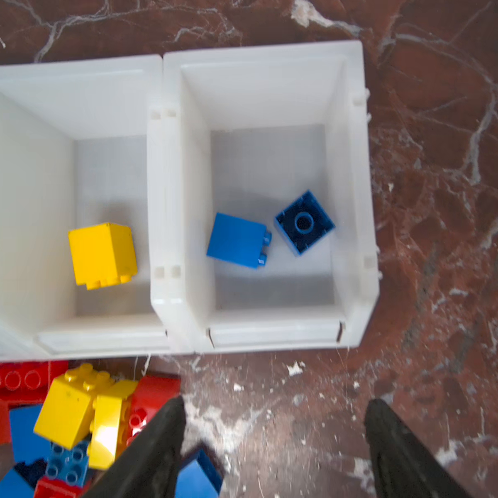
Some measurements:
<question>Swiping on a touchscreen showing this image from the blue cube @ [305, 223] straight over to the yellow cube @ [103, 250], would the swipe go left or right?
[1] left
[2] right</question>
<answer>1</answer>
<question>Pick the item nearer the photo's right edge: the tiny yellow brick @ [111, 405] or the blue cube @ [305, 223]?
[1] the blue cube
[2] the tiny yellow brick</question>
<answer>1</answer>
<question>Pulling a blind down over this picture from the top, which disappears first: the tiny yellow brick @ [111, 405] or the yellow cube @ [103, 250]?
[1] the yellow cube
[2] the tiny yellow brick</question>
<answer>1</answer>
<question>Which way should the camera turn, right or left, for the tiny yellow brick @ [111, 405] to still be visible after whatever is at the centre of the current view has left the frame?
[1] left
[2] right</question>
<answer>1</answer>
